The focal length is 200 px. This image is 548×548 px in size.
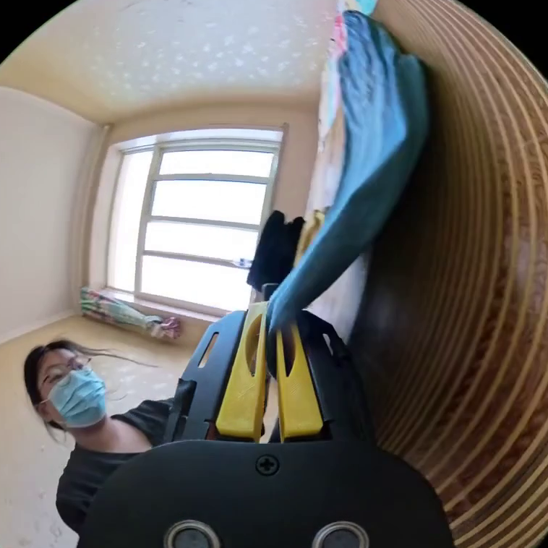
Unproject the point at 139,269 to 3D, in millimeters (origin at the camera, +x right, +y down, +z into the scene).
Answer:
(-1414, -100, 1869)

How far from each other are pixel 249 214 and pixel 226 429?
1.79m

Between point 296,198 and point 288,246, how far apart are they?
798 millimetres

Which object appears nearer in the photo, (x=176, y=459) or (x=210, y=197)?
(x=176, y=459)

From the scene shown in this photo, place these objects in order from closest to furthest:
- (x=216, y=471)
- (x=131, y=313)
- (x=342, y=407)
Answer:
(x=216, y=471) → (x=342, y=407) → (x=131, y=313)

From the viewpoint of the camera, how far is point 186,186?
1.80 meters

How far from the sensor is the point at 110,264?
6.377 ft

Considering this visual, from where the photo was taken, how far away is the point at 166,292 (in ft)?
6.07

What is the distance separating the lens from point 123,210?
1909 millimetres

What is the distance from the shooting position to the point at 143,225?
1851mm

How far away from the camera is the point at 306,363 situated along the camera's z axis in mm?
77

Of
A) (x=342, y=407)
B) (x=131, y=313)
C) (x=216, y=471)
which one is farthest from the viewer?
(x=131, y=313)

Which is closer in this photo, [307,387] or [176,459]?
[176,459]

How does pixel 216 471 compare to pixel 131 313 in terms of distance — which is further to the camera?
pixel 131 313

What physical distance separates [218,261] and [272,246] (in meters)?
1.04

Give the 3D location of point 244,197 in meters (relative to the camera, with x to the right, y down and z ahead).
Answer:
(-0.252, -0.680, 1.745)

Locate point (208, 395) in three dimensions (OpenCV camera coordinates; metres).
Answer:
(-0.024, 0.043, 0.061)

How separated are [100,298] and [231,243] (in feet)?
4.85

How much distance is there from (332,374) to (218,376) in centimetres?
4.5

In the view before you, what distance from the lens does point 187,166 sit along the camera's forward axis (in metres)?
1.79

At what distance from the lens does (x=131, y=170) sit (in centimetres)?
187.7

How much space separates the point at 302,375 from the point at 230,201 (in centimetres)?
186.3

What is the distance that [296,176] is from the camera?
1.47 meters
